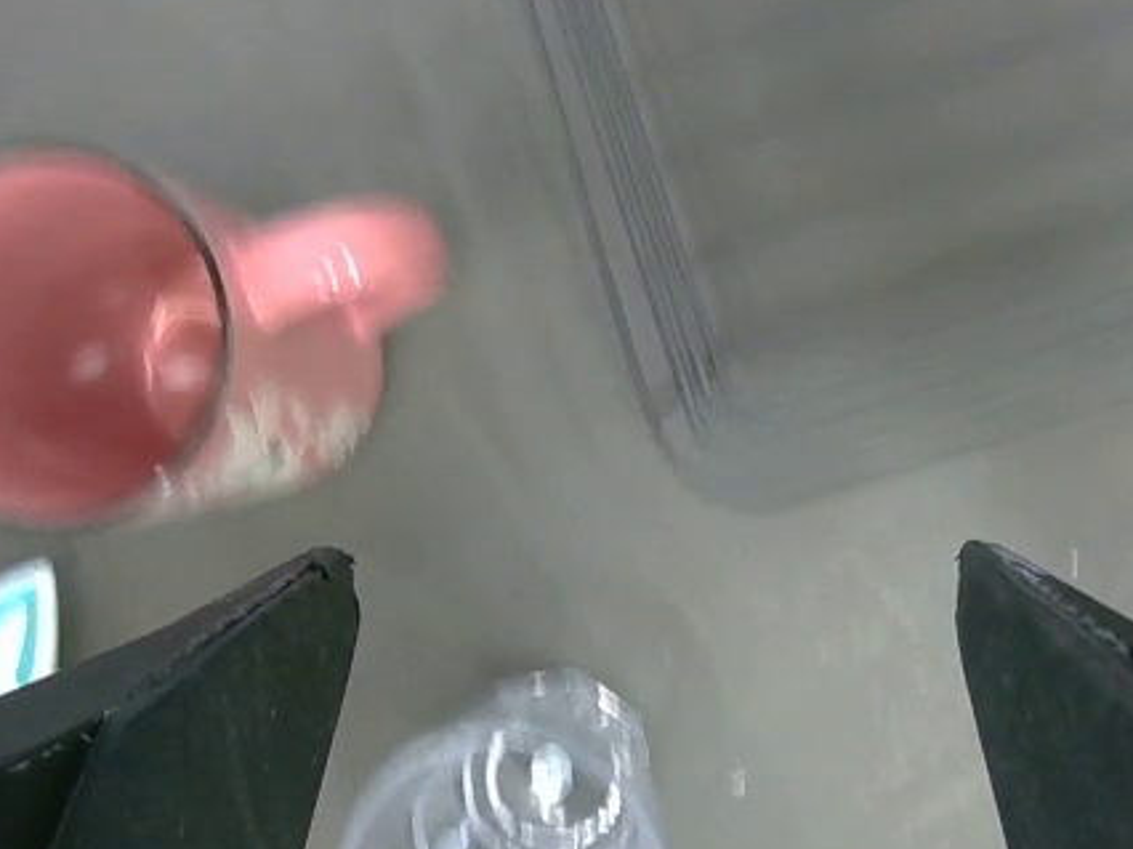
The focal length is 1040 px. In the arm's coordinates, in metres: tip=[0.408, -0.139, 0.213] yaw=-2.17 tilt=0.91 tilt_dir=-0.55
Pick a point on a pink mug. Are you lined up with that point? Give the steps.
Pink mug: pixel (46, 341)
Spot straight below the gripper: (700, 515)
Offset right in the image: about -0.165 m
Offset up in the image: about 0.048 m
Image right, in the arm's axes = (cos(yaw), sin(yaw)) = (cos(-2.17), sin(-2.17)) = (-0.564, -0.826)
Image up, in the arm's axes = (-sin(yaw), cos(yaw)) = (0.826, -0.564)
Move = offset right * image right + offset up * image up = -0.165 * (-0.564, -0.826) + 0.048 * (0.826, -0.564) = (0.133, 0.109) m
Target = tip + move = (0.408, -0.139) + (0.133, 0.109) = (0.541, -0.030) m
Length of the move = sqrt(0.133^2 + 0.109^2) = 0.172 m
Lined up (within 0.02 m)? 0.172 >= 0.02, so no
